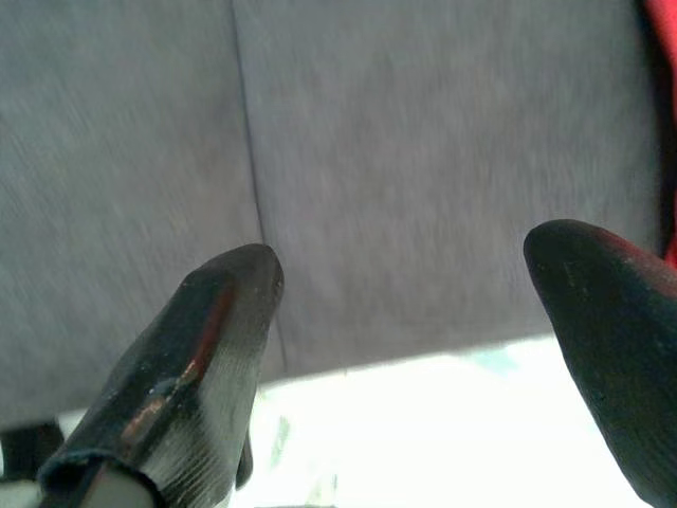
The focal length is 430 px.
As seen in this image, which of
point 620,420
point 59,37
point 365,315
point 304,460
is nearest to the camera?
point 620,420

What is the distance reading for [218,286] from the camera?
7.1 cm

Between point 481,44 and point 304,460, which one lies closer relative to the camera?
point 481,44

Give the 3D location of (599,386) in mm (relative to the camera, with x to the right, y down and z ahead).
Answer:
(45, 24, 72)

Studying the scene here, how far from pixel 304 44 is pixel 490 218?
14.7 centimetres

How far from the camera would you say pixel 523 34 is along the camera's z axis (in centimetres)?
23.2

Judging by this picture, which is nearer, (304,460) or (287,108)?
(287,108)

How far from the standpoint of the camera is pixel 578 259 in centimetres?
7.9

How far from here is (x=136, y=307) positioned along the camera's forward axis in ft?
0.816

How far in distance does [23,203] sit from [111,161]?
1.82 inches

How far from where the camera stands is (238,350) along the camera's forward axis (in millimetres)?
69

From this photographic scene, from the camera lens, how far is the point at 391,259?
261 mm

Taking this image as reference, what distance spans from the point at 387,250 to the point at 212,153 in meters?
0.117

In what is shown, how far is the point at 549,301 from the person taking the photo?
3.53 inches

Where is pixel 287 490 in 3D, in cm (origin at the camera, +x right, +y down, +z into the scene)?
(-7.6, 37.7, 64.6)

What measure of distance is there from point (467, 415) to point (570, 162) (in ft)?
1.807

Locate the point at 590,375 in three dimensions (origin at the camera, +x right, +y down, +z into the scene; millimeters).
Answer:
(45, 23, 74)

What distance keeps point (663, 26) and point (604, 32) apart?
0.030 metres

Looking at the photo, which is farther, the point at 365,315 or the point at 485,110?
the point at 365,315

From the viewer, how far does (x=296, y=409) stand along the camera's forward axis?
0.655 meters

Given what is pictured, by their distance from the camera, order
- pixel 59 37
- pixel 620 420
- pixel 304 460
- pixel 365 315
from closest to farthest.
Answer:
pixel 620 420
pixel 59 37
pixel 365 315
pixel 304 460

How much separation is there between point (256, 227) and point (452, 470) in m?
0.610

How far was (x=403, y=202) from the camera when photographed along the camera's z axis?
24.8cm
